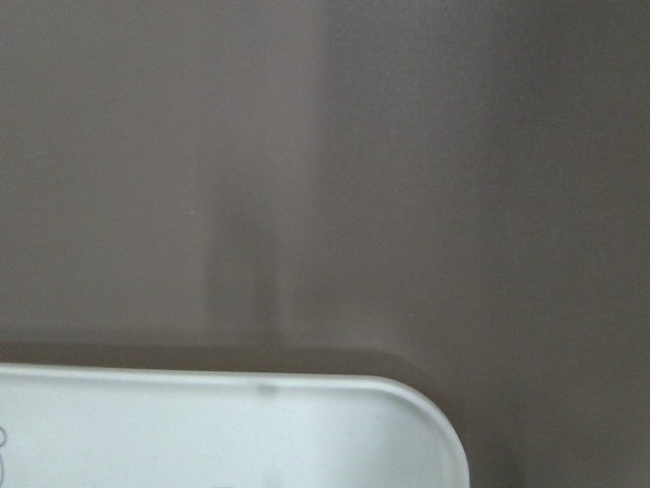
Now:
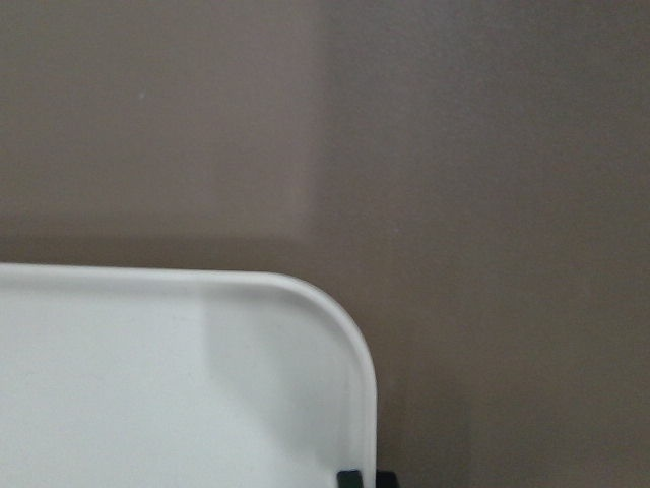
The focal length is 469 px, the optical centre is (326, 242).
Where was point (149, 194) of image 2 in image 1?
[189, 283]
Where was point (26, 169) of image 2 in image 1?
[82, 265]
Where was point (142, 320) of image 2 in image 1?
[190, 391]
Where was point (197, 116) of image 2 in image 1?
[225, 216]
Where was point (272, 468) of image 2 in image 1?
out of view
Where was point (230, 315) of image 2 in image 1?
[264, 383]
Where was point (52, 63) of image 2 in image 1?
[99, 176]
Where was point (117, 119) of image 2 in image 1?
[157, 221]
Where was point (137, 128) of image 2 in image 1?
[175, 228]
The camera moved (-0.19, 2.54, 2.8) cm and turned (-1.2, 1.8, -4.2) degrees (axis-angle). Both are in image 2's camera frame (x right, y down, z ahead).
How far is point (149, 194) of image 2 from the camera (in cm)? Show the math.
In image 1: (189, 283)
Lens distortion: small
Corrected for the turn = (189, 283) rotated by (1.2, -1.8, 4.2) degrees = (171, 263)
Parallax in y = 263 - 194 = 69 px
Pixels from centre = 263 - 242 = 21 px
Depth = (focal length * move down - pixels from centre * move ahead) / parallax = (469 * 2.54 - 21 * 2.8) / 69 = (1191.26 - 58.8) / 69 = 1132.46 / 69 = 16.4 cm
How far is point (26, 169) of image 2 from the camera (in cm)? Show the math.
In image 1: (82, 265)
Lens distortion: small
Corrected for the turn = (82, 265) rotated by (1.2, -1.8, 4.2) degrees = (62, 237)
Parallax in y = 237 - 169 = 68 px
Pixels from centre = 237 - 242 = -5 px
Depth = (focal length * move down - pixels from centre * move ahead) / parallax = (469 * 2.54 - (-5) * 2.8) / 68 = (1191.26 - (-14)) / 68 = 1205.26 / 68 = 17.7 cm
